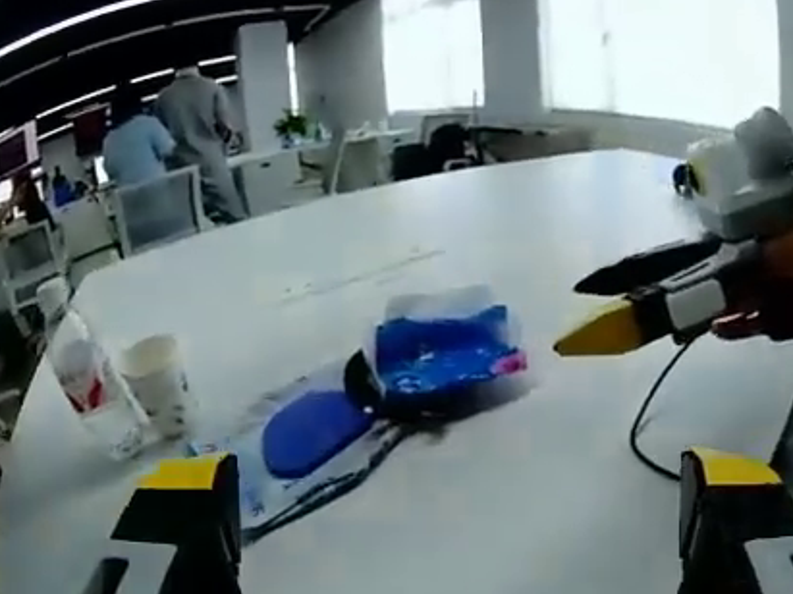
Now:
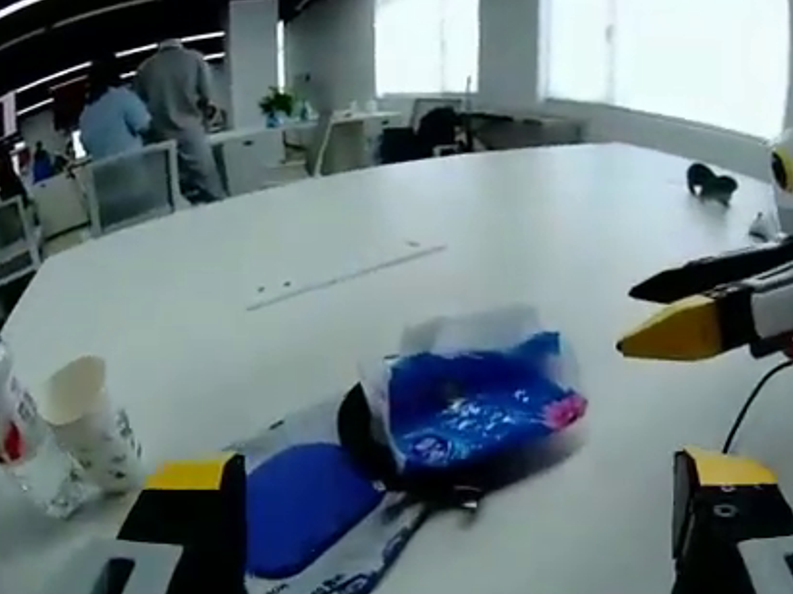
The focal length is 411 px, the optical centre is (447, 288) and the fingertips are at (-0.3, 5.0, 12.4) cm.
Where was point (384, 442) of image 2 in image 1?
[374, 382]
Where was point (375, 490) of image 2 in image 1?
[365, 414]
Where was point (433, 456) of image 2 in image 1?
[408, 390]
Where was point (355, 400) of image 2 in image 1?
[358, 360]
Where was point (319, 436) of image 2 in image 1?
[330, 386]
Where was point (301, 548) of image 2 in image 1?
[310, 457]
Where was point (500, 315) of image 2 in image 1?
[463, 293]
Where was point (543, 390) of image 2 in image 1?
[495, 348]
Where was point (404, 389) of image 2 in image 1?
[386, 343]
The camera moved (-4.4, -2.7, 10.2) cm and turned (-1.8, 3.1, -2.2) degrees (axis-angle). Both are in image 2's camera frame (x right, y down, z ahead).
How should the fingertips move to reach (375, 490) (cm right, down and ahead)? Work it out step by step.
In image 1: (365, 414)
Lens distortion: too large to triangulate
Depth ≈ 22.5 cm
Right of the camera ≈ -4.4 cm
Down from the camera ≈ 12.3 cm
From the fingertips = (right, down, depth) − fingertips = (-4.4, 12.3, 22.5) − (-0.3, 5.0, 12.4) = (-4.1, 7.3, 10.1) cm
Is that point where the fingertips would close? no
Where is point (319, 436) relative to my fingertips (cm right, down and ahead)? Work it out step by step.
In image 1: (330, 386)
Lens distortion: too large to triangulate
Depth ≈ 25.9 cm
Right of the camera ≈ -8.8 cm
Down from the camera ≈ 10.2 cm
From the fingertips = (right, down, depth) − fingertips = (-8.8, 10.2, 25.9) − (-0.3, 5.0, 12.4) = (-8.5, 5.2, 13.5) cm
Is that point where the fingertips would close? no
